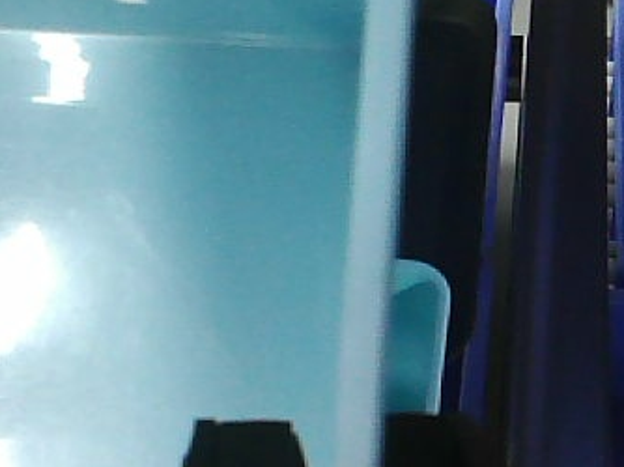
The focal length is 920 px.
The point at (238, 434) sits 4 inches from the camera.
The point at (423, 32) sits 18 inches from the camera.
The point at (245, 111) sits 9 inches from the camera.
